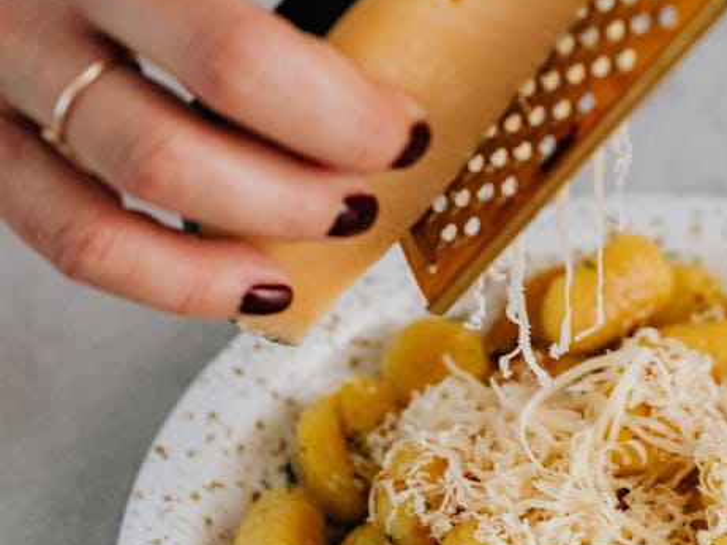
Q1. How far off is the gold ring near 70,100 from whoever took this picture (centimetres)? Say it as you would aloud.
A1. Forty-six centimetres.

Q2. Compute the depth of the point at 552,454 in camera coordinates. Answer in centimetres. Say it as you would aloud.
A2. Fifty-four centimetres.

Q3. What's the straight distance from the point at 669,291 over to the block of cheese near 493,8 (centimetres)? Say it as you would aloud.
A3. Fourteen centimetres.

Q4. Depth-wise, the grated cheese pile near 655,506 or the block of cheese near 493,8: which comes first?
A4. The block of cheese.

